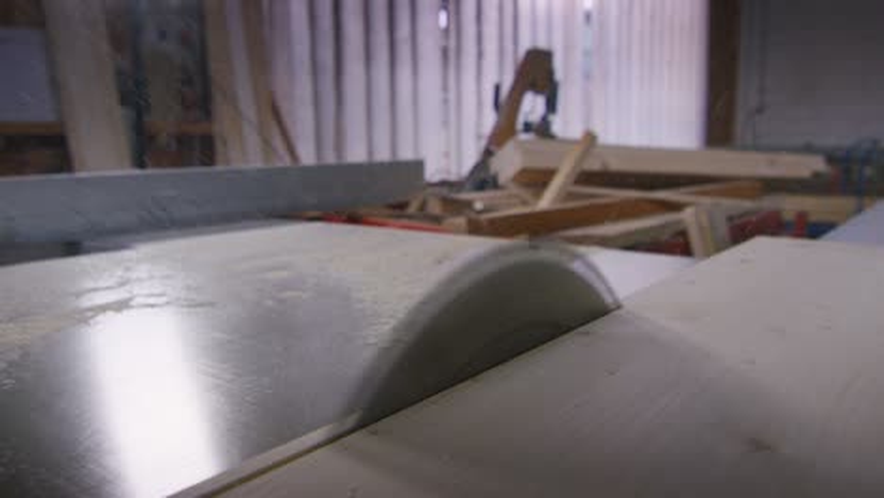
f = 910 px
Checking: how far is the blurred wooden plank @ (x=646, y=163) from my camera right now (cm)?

About 402 cm.

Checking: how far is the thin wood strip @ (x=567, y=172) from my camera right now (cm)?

About 349 cm.

